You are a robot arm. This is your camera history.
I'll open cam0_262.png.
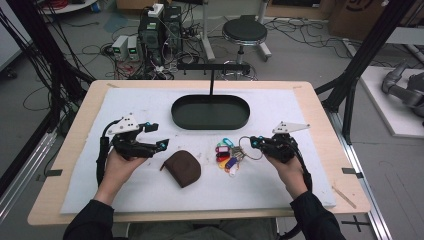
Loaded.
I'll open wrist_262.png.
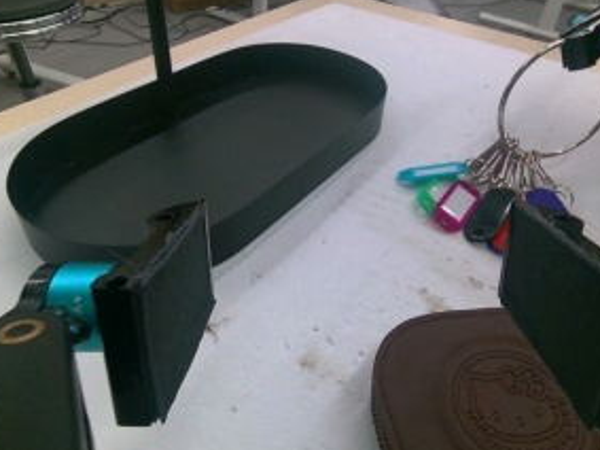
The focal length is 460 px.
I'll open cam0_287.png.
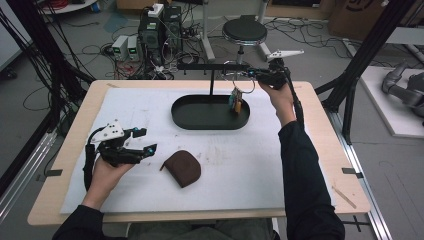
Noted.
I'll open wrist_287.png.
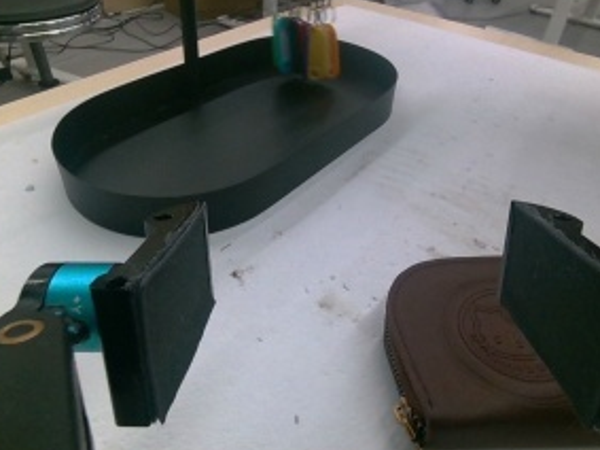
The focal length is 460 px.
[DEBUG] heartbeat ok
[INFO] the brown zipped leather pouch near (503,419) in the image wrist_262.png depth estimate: 17 cm
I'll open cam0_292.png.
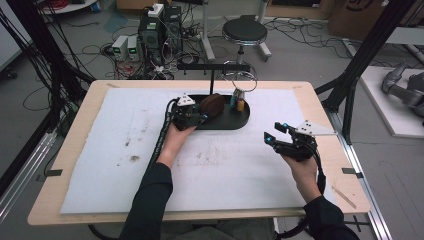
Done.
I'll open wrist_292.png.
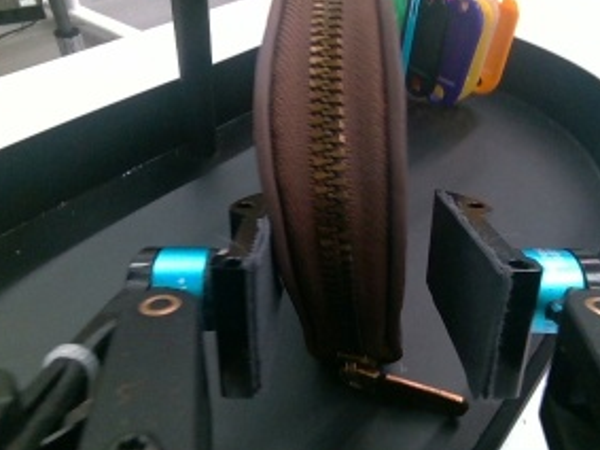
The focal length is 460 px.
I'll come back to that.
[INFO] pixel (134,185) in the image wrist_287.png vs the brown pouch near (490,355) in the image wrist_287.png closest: the brown pouch near (490,355) in the image wrist_287.png
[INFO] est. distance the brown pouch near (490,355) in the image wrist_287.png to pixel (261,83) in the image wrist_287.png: 33 cm
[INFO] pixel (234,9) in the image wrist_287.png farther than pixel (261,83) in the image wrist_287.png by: 214 cm
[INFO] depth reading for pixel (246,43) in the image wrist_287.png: 43 cm
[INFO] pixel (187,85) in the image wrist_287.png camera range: 38 cm
